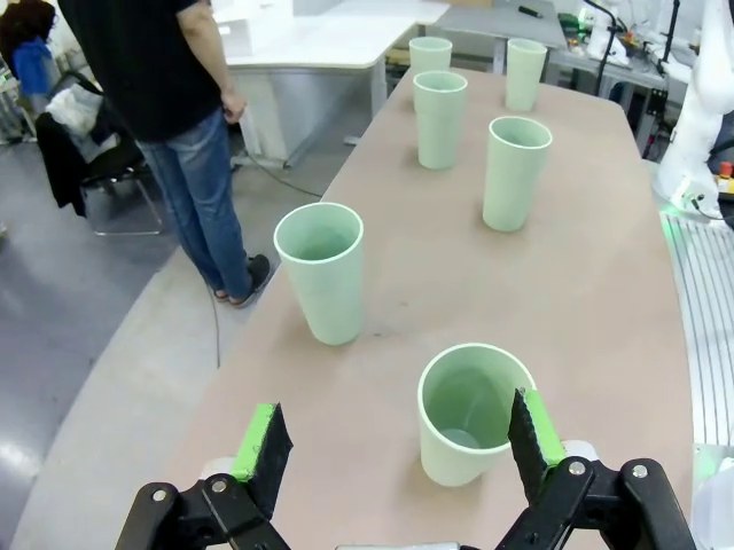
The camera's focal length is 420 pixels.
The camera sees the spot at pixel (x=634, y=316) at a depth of 50.0 centimeters.
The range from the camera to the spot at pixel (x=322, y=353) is 49.4 centimeters.
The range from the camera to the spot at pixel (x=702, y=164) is 76.4 centimeters.
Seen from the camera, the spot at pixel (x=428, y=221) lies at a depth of 63.5 centimeters.
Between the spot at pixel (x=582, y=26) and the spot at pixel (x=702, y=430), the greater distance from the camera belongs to the spot at pixel (x=582, y=26).
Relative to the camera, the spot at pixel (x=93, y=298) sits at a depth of 180.9 centimeters.
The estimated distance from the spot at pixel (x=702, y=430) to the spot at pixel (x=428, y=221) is 59.6 centimeters.
